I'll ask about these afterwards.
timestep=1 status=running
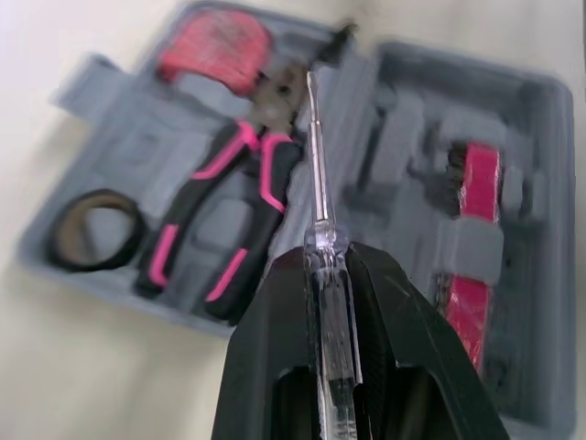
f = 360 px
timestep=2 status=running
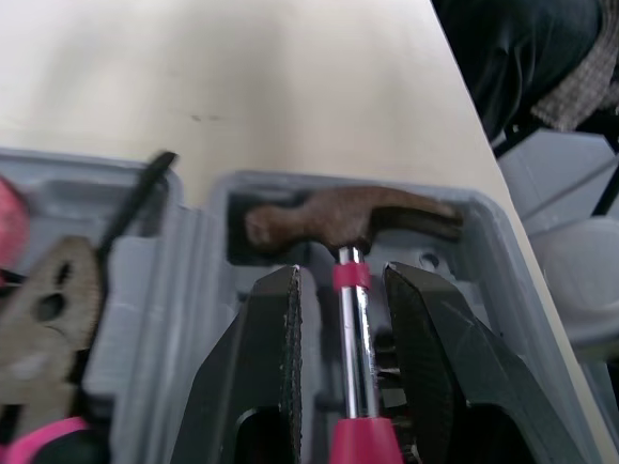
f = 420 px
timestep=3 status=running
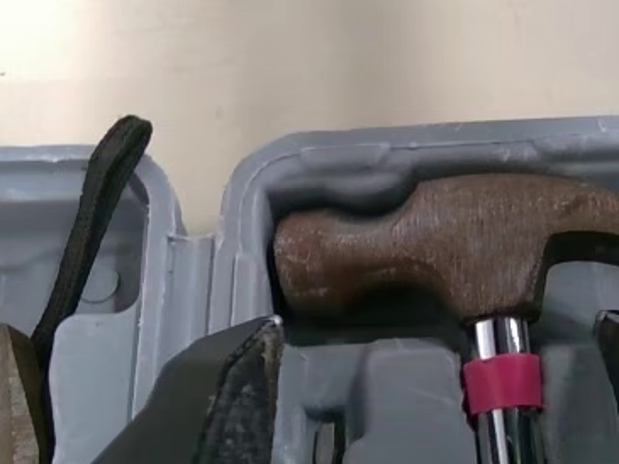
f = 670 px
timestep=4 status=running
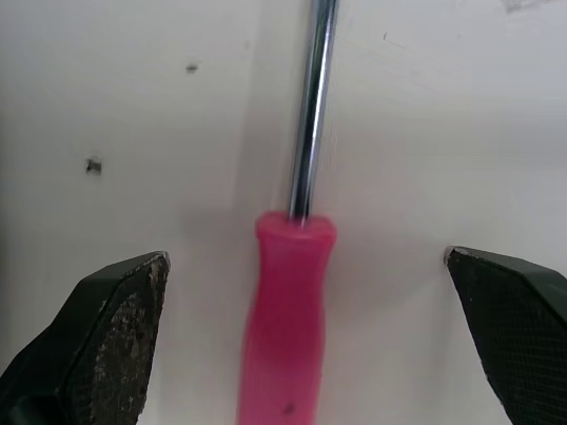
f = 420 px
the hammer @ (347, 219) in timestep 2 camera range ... 5.7 in
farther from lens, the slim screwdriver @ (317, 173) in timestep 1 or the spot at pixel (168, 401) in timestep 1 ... the spot at pixel (168, 401) in timestep 1
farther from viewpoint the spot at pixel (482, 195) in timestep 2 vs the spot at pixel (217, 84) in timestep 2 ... the spot at pixel (217, 84) in timestep 2
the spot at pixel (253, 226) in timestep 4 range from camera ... 3.9 in
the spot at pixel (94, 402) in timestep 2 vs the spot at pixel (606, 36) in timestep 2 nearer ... the spot at pixel (94, 402) in timestep 2
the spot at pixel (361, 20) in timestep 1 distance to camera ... 9.9 in
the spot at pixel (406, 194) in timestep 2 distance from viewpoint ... 5.9 in
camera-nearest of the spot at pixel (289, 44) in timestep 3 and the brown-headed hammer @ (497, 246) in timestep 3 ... the brown-headed hammer @ (497, 246) in timestep 3
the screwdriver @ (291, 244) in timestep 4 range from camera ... 3.7 in
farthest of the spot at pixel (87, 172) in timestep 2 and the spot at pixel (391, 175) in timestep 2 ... the spot at pixel (391, 175) in timestep 2
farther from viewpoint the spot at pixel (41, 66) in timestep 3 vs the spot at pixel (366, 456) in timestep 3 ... the spot at pixel (41, 66) in timestep 3
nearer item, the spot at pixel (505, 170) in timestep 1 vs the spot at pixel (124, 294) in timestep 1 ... the spot at pixel (124, 294) in timestep 1
